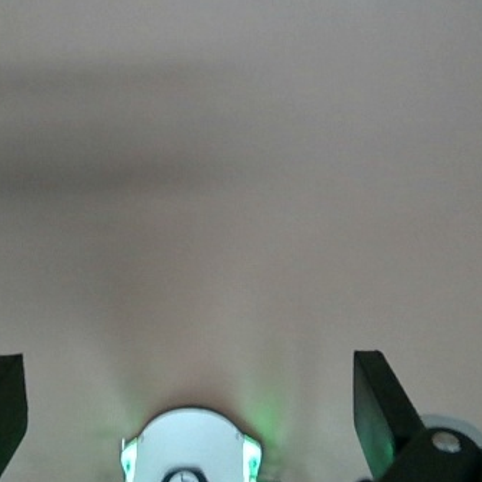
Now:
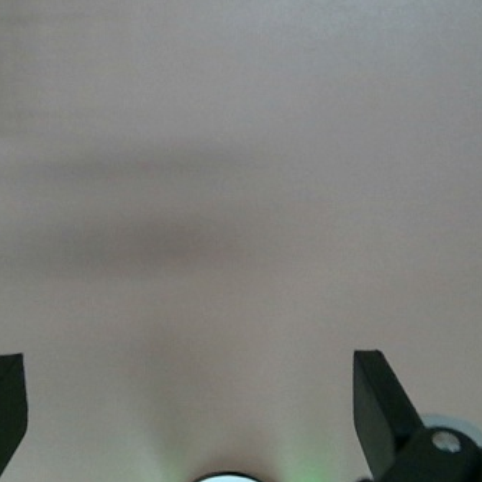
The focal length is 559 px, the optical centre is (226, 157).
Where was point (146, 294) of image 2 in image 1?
[104, 245]
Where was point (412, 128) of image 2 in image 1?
[366, 81]
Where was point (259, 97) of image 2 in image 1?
[213, 49]
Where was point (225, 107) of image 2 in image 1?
[178, 60]
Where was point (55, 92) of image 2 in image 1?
[1, 45]
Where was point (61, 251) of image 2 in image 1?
[16, 205]
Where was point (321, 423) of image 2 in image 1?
[276, 359]
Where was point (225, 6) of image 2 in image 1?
out of view
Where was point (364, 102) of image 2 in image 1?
[319, 55]
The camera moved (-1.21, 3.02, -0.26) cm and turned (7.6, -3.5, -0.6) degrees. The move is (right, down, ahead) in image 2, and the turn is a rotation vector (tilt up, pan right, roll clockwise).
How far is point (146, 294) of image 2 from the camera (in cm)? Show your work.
In image 1: (104, 245)
Lens distortion: small
With the camera's turn undone = (104, 245) rotated by (-7.6, 3.5, 0.6) degrees = (135, 320)
Disparity in y = 320 − 294 = 26 px
Pixels from centre = 320 − 157 = 163 px
Depth = (focal length × move down − pixels from centre × move ahead) / disparity = (559 × 3.02 − 163 × (-0.26)) / 26 = (1688.18 − (-42.38)) / 26 = 1730.56 / 26 = 66.6 cm
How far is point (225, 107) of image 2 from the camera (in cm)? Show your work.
In image 1: (178, 60)
Lens distortion: small
With the camera's turn undone = (178, 60) rotated by (-7.6, 3.5, 0.6) degrees = (213, 135)
Disparity in y = 135 − 107 = 28 px
Pixels from centre = 135 − 157 = -22 px
Depth = (focal length × move down − pixels from centre × move ahead) / disparity = (559 × 3.02 − (-22) × (-0.26)) / 28 = (1688.18 − 5.72) / 28 = 1682.46 / 28 = 60.1 cm
